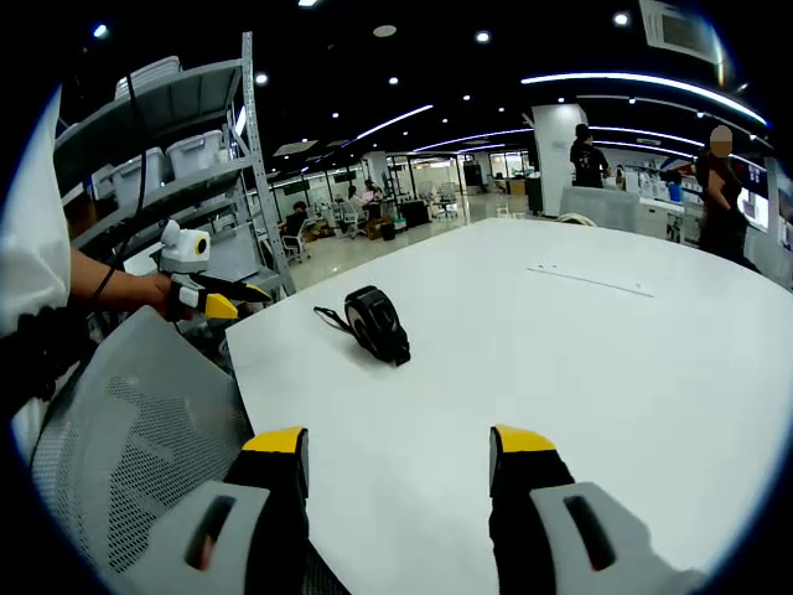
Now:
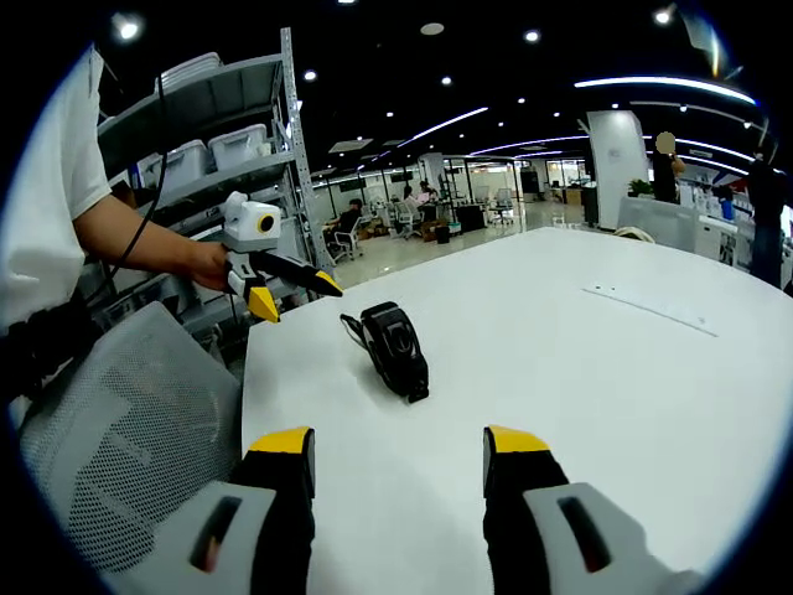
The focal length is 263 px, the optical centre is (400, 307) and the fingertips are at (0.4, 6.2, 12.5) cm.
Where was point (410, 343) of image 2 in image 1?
[392, 317]
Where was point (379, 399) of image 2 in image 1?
[368, 367]
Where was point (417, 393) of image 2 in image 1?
[401, 358]
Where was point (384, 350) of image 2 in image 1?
[371, 324]
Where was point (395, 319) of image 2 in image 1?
[378, 297]
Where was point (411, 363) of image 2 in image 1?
[393, 334]
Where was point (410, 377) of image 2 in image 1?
[393, 345]
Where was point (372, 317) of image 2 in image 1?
[357, 299]
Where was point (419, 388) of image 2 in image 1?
[402, 353]
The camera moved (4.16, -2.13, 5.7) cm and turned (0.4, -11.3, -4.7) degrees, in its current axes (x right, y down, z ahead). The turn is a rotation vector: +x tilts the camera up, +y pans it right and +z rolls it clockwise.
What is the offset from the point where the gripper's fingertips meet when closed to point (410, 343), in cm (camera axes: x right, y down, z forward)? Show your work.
Same point in image 1: (392, 317)
Lens distortion: small
With the camera's turn undone = (392, 317) rotated by (-0.4, 11.3, 4.7) degrees = (443, 320)
Disparity in x = 443 - 410 = 33 px
Pixels from centre = 443 - 400 = 43 px
Depth = (focal length * move right - pixels from centre * move ahead) / disparity = (263 * 4.16 - 43 * 5.7) / 33 = (1094.08 - 245.1) / 33 = 848.98 / 33 = 25.7 cm
Right of the camera = (x - centre x) * depth / focal length = (410 - 400) * 25.7 / 263 = 1.0 cm
Down from the camera = (y - centre y) * depth / focal length = (343 - 307) * 25.7 / 263 = 3.5 cm
Offset = (right, down, depth) - fingertips = (1.0, 3.5, 25.7) - (0.4, 6.2, 12.5) = (0.6, -2.7, 13.2) cm
Between the fingers? no
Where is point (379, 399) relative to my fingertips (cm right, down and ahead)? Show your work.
Same point in image 1: (368, 367)
Lens distortion: small
With the camera's turn undone = (368, 367) rotated by (-0.4, 11.3, 4.7) degrees = (415, 368)
Disparity in x = 415 - 379 = 36 px
Pixels from centre = 415 - 400 = 15 px
Depth = (focal length * move right - pixels from centre * move ahead) / disparity = (263 * 4.16 - 15 * 5.7) / 36 = (1094.08 - 85.5) / 36 = 1008.58 / 36 = 28.0 cm
Right of the camera ~ -2.3 cm
Down from the camera ~ 10.3 cm
Offset = (right, down, depth) - fingertips = (-2.3, 10.3, 28.0) - (0.4, 6.2, 12.5) = (-2.7, 4.1, 15.5) cm
Between the fingers? no
